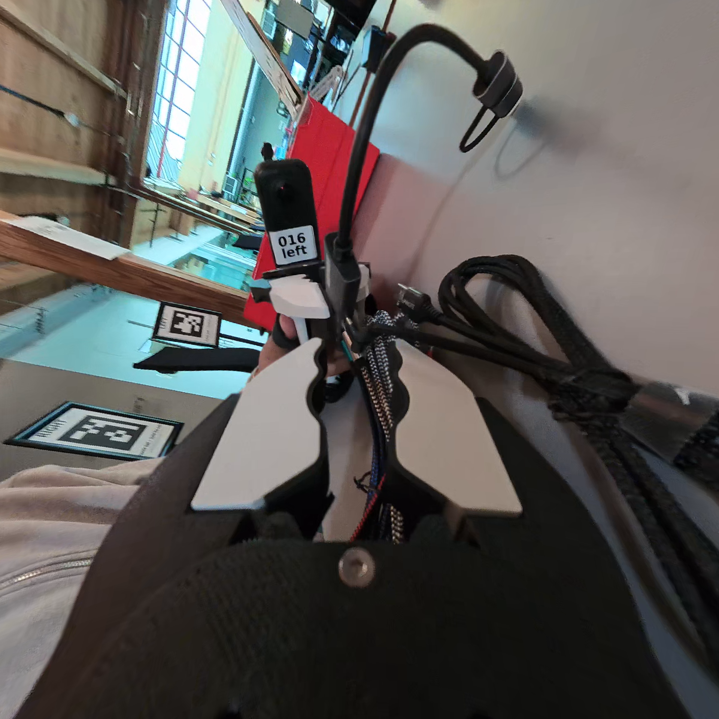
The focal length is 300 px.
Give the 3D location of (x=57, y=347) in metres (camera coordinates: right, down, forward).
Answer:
(-3.724, -0.150, 3.719)

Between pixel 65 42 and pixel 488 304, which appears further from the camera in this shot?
pixel 65 42

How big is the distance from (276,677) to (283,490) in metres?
0.030

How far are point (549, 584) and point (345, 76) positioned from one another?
48.31 inches

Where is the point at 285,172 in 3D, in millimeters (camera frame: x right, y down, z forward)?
(-59, -150, 241)

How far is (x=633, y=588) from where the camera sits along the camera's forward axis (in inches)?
3.20

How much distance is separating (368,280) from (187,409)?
451.1 cm

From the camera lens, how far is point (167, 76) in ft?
16.377

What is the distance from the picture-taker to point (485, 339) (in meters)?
0.121

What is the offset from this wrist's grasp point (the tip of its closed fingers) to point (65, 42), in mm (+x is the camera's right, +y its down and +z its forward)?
(-3419, -3686, 3365)

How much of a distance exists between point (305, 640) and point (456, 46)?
16.2cm

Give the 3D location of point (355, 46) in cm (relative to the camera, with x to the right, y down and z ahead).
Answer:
(-1.2, -92.2, 88.9)

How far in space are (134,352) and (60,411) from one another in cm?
419.1

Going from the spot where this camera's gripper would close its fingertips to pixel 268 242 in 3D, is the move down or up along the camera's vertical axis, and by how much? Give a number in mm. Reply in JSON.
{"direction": "up", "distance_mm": 147}

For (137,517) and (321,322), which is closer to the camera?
(137,517)

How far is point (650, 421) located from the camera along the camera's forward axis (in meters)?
0.073

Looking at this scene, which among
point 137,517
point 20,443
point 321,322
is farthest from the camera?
point 20,443

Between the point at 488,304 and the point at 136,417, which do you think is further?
the point at 136,417

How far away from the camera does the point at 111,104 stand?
14.924 feet

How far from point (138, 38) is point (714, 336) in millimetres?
6989

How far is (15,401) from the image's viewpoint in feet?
10.811

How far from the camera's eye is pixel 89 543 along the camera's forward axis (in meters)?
0.299

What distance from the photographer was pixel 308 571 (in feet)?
0.163

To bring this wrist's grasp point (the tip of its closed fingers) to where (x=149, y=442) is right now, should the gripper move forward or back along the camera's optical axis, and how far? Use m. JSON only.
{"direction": "forward", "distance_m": 0.696}

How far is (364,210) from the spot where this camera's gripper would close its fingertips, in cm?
31.4

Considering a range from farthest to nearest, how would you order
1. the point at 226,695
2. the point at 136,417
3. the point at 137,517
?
the point at 136,417, the point at 137,517, the point at 226,695

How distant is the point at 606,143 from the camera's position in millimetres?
120
